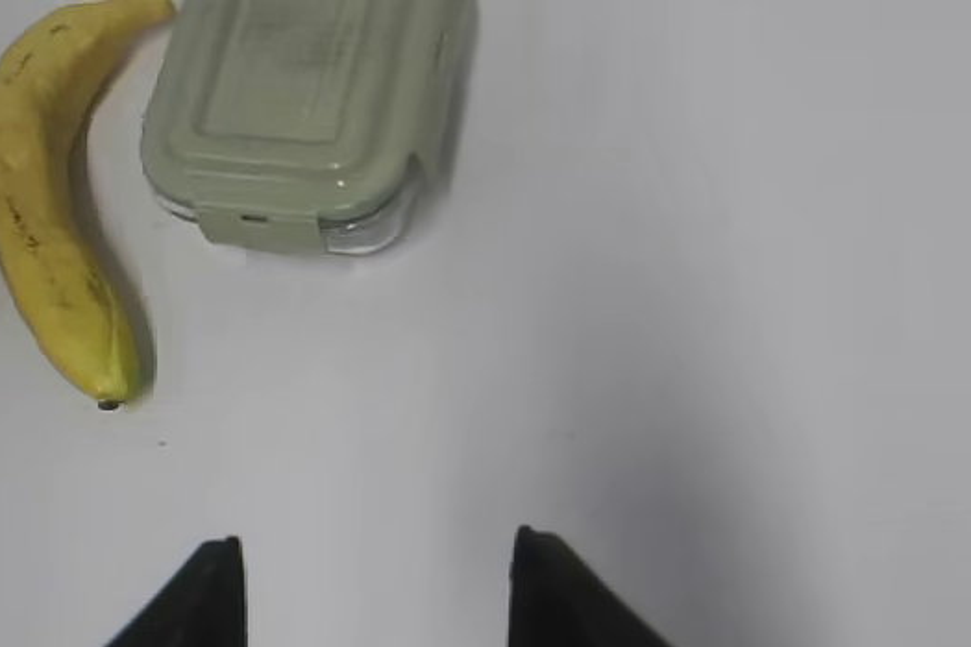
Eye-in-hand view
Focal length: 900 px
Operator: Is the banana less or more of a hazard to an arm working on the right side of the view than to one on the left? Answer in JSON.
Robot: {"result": "less"}
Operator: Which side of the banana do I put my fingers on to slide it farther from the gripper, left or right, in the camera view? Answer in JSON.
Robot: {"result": "right"}
